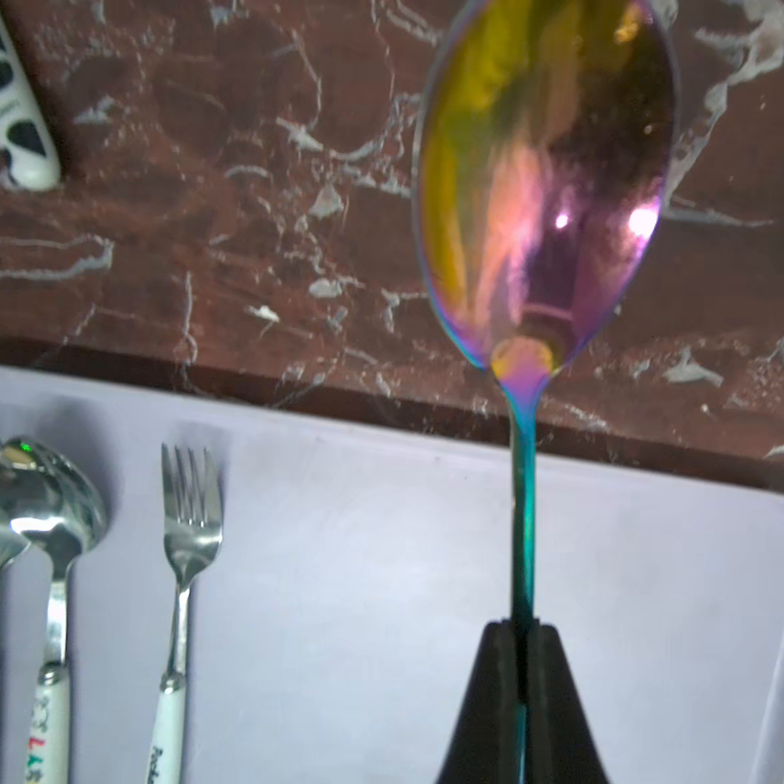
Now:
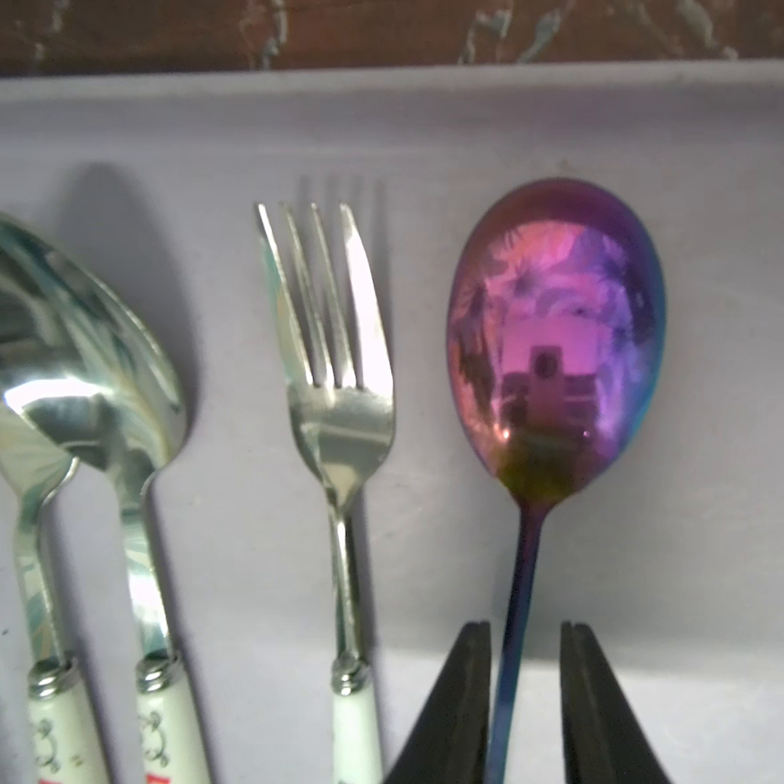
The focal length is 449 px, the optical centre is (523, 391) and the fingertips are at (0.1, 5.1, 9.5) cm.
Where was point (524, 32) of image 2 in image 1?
[307, 379]
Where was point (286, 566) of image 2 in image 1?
[146, 615]
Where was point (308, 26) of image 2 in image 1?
[207, 356]
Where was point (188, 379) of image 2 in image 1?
[110, 509]
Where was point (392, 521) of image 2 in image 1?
[212, 594]
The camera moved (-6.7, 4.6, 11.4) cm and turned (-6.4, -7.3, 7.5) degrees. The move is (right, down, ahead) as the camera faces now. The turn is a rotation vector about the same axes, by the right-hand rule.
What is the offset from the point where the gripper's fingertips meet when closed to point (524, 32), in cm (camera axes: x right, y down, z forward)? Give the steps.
In image 1: (307, 379)
Lens distortion: small
Without the rotation = (307, 379) rotated by (6.4, 7.3, -7.5) degrees = (370, 354)
Disparity in y = 354 - 32 = 322 px
Pixels from centre = 354 - 391 = -37 px
Depth = (focal length * move down - pixels from centre * move ahead) / disparity = (449 * 4.6 - (-37) * 11.4) / 322 = (2065.4 - (-421.8)) / 322 = 2487.2 / 322 = 7.7 cm
Right of the camera ~ 0.0 cm
Down from the camera ~ -5.8 cm
Offset = (right, down, depth) - fingertips = (0.0, -5.8, 7.7) - (0.1, 5.1, 9.5) = (-0.1, -10.9, -1.8) cm
Between the fingers? no
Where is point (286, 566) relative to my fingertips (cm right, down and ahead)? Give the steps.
In image 1: (146, 615)
Lens distortion: small, but non-square pixels can throw off triangulation
Estimated depth ~ 10.8 cm
Right of the camera ~ -5.7 cm
Down from the camera ~ 3.9 cm
Offset = (right, down, depth) - fingertips = (-5.7, 3.9, 10.8) - (0.1, 5.1, 9.5) = (-5.8, -1.2, 1.3) cm
Between the fingers? no
